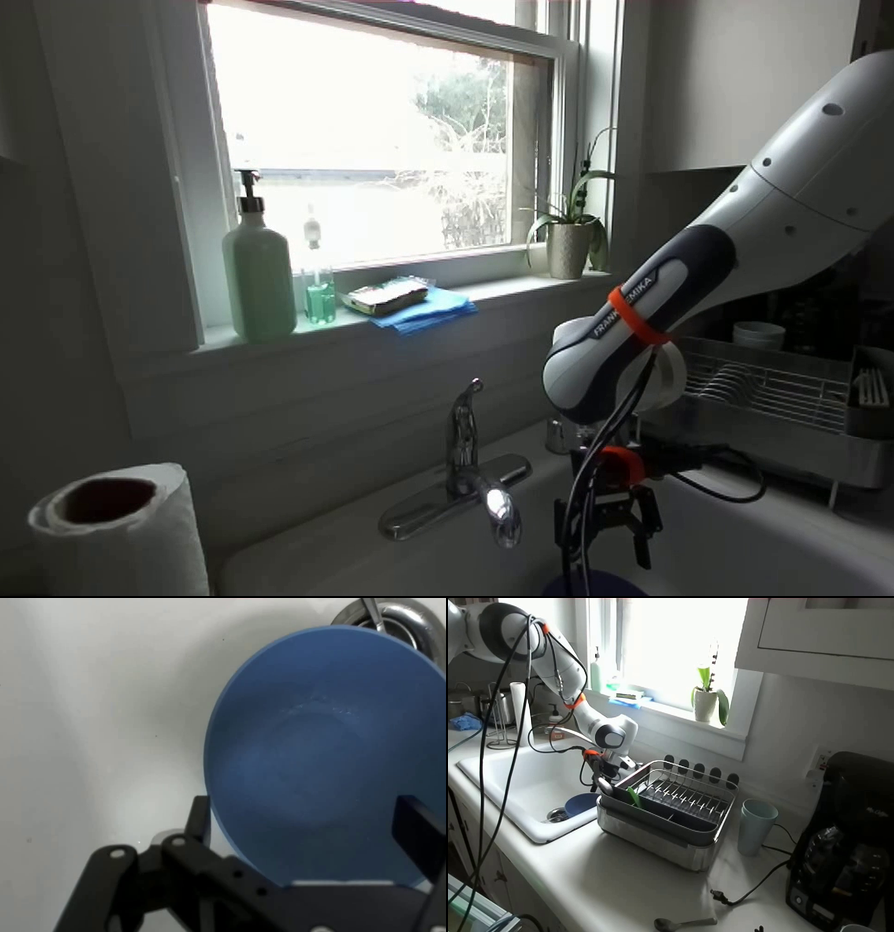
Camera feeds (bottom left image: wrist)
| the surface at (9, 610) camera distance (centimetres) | 23.6 |
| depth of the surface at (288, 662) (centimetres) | 22.4 |
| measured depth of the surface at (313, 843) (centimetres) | 25.7 |
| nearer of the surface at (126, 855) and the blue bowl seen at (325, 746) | surface at (126, 855) |
